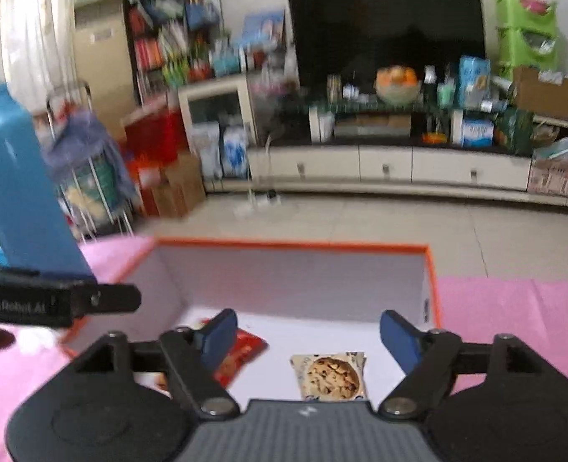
Please report the distance between the lens and the red packet. Reply in plain English. -> 0.9 feet, roughly.
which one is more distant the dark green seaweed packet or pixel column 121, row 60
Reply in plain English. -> I don't see a dark green seaweed packet.
Straight-line distance, pixel column 460, row 17 to pixel column 433, row 122? Reply in plain English. -> The distance is about 1.9 feet.
need distance pixel column 351, row 129 to pixel column 383, row 224
Reply in plain English. -> Around 1.6 feet.
Do you have the cookie packet in sight? Answer yes or no. -> Yes.
